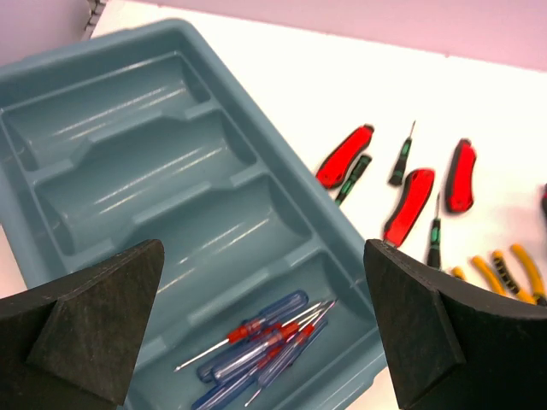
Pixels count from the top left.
1. Toward the handle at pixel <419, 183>: must the tray at pixel <133, 140> shift left or right in the frame?
Options: left | right
right
2. Would a 40 cm advance of the gripper push its fingertips past the spot where they're even with the tray at pixel <133, 140>?
Options: No | Yes
Yes
